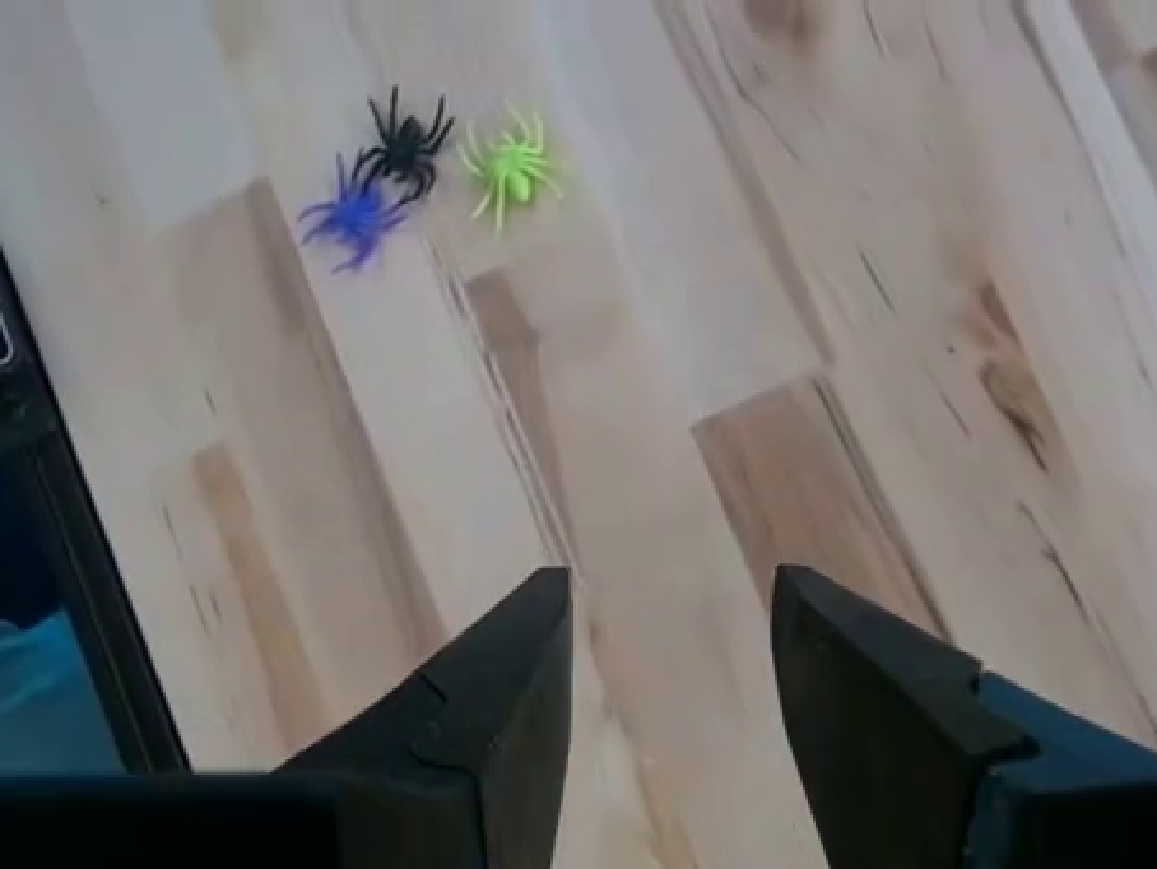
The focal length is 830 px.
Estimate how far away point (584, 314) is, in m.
0.236
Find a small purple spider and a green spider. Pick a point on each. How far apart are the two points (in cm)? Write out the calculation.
Small purple spider: pixel (360, 217), depth ≈ 24.7 cm
Green spider: pixel (513, 166), depth ≈ 23.7 cm
Gap in the image plane ≈ 4.8 cm
Depth gap = 24.7 - 23.7 = 1.0 cm
Distance = √(gap in the image plane² + depth gap²) = √(4.8² + 1.0²) = 4.9 cm
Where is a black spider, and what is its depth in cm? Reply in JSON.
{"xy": [403, 151], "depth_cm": 24.4}
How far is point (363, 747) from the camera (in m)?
0.061
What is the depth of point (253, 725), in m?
0.254
